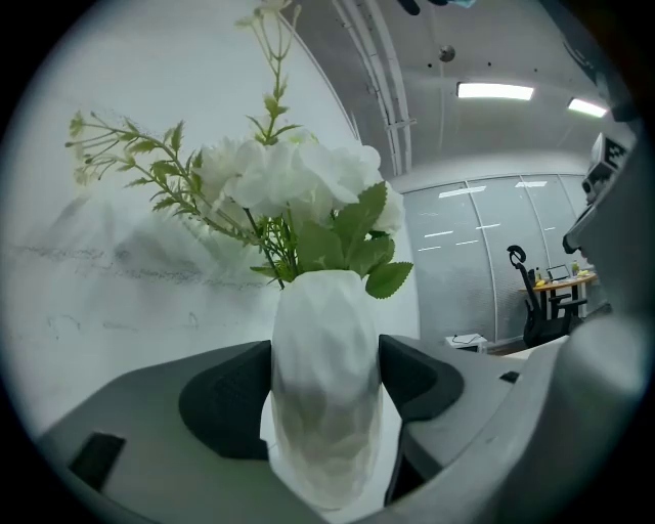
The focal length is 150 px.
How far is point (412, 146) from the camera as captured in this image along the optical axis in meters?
1.96

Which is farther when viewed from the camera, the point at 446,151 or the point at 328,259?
the point at 446,151

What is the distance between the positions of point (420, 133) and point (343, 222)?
281.7 centimetres

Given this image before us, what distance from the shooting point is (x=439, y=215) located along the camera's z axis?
2.16 metres

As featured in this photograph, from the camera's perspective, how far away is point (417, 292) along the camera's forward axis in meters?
2.25

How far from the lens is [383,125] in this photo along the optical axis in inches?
63.36

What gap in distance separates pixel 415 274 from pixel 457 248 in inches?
31.95

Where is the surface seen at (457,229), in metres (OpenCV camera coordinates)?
(2.052, -0.516, 1.994)

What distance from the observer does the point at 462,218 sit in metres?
1.96

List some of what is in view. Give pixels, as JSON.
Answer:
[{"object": "white faceted vase", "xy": [324, 398]}]

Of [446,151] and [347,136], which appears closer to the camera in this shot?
[347,136]

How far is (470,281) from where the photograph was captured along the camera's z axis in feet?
6.09

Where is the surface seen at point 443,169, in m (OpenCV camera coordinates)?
(2.000, -1.615, 2.066)

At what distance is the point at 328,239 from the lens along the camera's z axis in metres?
0.08

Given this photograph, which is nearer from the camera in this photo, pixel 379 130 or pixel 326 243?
pixel 326 243

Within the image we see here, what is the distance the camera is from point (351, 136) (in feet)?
3.63

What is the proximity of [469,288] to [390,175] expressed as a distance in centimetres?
241.5
